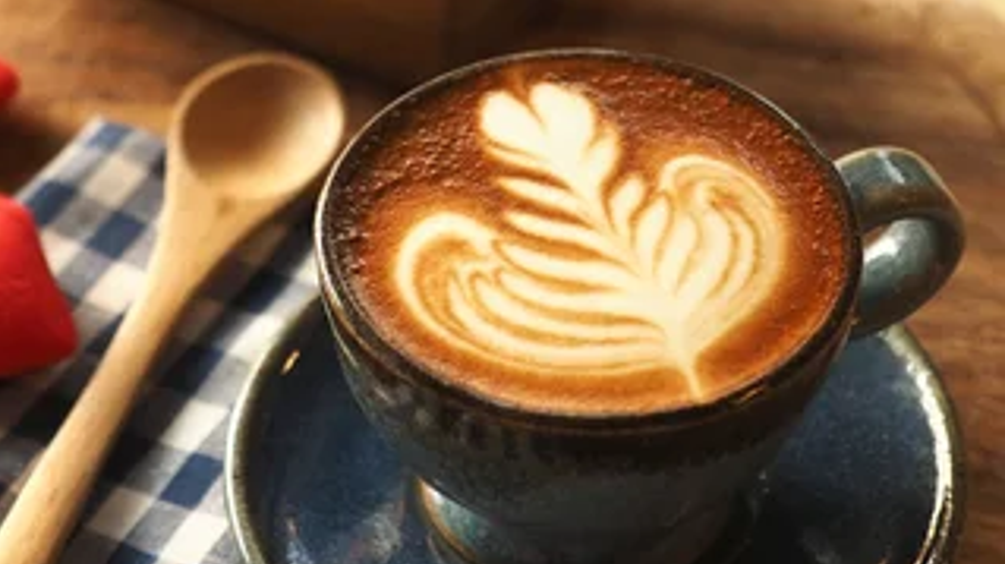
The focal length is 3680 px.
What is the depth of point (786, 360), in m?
0.66
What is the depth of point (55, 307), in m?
0.76
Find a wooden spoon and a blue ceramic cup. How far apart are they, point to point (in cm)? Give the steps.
Wooden spoon: at (200, 225), depth ≈ 77.8 cm
Blue ceramic cup: at (650, 455), depth ≈ 65.0 cm
Offset in the image plane ≈ 9.3 cm
Depth offset = 77.8 - 65.0 = 12.8 cm
Distance = sqrt(offset in the image plane^2 + depth offset^2) = sqrt(9.3^2 + 12.8^2) = 15.8 cm
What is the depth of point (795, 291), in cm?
67.0
